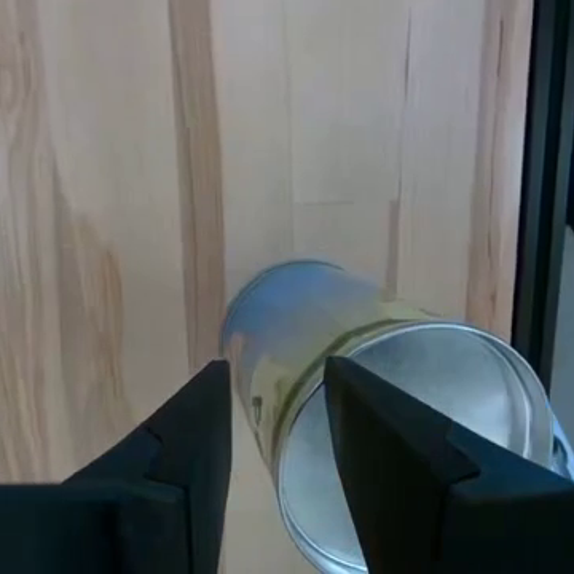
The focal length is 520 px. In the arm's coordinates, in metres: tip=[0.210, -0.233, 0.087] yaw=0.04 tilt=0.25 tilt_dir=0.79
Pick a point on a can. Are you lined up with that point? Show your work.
Can: pixel (310, 313)
Where the gripper would land: (214, 300)
Error right in the image ~ 0.017 m
Error up in the image ~ 0.007 m, after correcting for the viewing angle (in raw pixels, the point is below the landing spot)
Image right, in the arm's axes = (cos(yaw), sin(yaw)) = (cos(0.04), sin(0.04)) = (0.999, 0.040)
Image up, in the arm's axes = (-sin(yaw), cos(yaw)) = (-0.040, 0.999)
Move = error right * image right + error up * image up = 0.017 * (0.999, 0.040) + 0.007 * (-0.040, 0.999) = (0.017, 0.008) m
New position = tip + move = (0.210, -0.233) + (0.017, 0.008) = (0.227, -0.225) m
Distance to move = sqrt(0.017**2 + 0.008**2) = 0.019 m
Lined up (within 0.02 m)? 0.019 < 0.02, so yes
